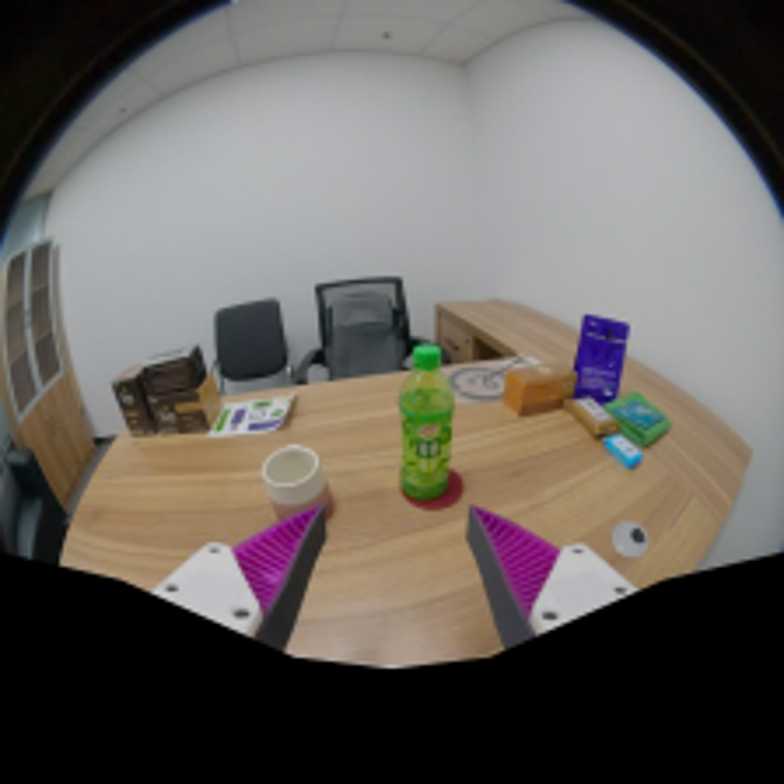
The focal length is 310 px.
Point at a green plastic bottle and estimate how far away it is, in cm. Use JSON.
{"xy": [425, 400], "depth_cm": 32.3}
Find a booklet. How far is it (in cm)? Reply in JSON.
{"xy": [264, 414], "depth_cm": 59.2}
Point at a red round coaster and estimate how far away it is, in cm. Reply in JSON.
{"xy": [453, 495], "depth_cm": 39.4}
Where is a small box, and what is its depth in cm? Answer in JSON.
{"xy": [533, 386], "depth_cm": 52.1}
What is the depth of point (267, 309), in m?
1.438
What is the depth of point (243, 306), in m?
1.406
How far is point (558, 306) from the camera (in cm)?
110.7
